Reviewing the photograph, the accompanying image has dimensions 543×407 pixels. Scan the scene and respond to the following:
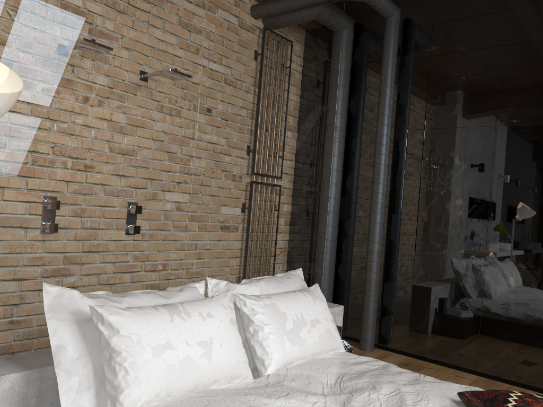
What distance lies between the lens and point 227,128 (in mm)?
2809

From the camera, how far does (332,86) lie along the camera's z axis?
3.66 m

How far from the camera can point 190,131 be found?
2.59 metres

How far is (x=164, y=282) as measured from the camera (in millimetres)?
2514

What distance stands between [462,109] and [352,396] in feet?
9.29

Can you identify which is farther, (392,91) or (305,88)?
(392,91)

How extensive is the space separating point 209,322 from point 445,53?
129 inches

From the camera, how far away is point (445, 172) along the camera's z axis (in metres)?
4.03

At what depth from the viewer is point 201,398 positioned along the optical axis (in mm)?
1785

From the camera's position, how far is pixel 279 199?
323 centimetres

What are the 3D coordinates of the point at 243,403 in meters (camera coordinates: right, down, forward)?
(-0.11, 0.76, 1.79)

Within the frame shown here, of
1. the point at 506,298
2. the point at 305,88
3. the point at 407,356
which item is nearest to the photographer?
the point at 305,88

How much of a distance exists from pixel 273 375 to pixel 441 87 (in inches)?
119

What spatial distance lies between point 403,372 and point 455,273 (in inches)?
70.7

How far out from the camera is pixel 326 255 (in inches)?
176

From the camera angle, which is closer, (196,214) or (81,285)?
(81,285)

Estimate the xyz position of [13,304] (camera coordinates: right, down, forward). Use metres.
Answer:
(-1.06, 0.42, 1.93)

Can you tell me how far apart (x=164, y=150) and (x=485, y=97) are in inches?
109

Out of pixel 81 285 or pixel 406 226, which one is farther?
pixel 406 226

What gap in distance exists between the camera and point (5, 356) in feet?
6.28

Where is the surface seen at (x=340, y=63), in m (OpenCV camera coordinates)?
(0.66, -1.34, 4.49)

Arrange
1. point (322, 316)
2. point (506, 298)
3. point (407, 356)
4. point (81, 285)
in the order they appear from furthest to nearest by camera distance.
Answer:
point (407, 356) > point (506, 298) > point (322, 316) > point (81, 285)

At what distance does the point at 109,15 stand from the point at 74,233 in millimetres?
1022
